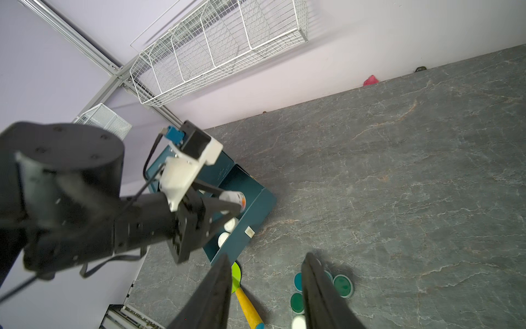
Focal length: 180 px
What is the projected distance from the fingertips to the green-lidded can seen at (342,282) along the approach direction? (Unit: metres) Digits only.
0.149
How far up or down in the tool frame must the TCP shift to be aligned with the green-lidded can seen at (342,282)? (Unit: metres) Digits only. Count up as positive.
-0.253
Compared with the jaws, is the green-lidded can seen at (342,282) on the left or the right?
right
